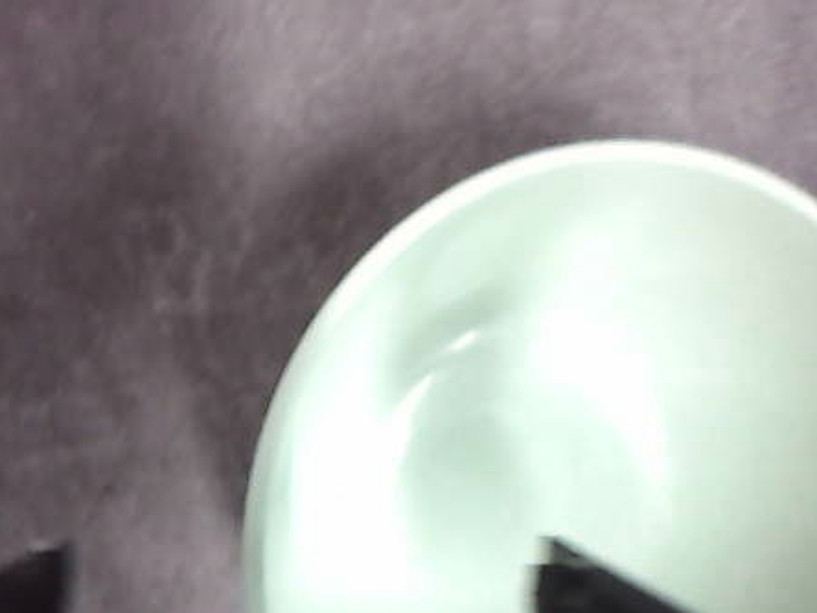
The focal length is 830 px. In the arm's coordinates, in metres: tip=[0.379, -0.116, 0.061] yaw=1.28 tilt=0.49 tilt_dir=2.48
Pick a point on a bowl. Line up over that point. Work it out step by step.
Bowl: pixel (586, 488)
Spot straight below the gripper: (287, 560)
Offset right in the picture ≈ 0.075 m
Offset up in the picture ≈ 0.012 m
Picture right, in the arm's axes = (cos(yaw), sin(yaw)) = (cos(1.28), sin(1.28)) = (0.287, 0.958)
Picture up, in the arm's axes = (-sin(yaw), cos(yaw)) = (-0.958, 0.287)
Move = offset right * picture right + offset up * picture up = 0.075 * (0.287, 0.958) + 0.012 * (-0.958, 0.287) = (0.010, 0.075) m
New position = tip + move = (0.379, -0.116) + (0.010, 0.075) = (0.389, -0.041) m
Distance to move = sqrt(0.010^2 + 0.075^2) = 0.076 m
Lined up already (within 0.02 m)? 0.076 >= 0.02, so no
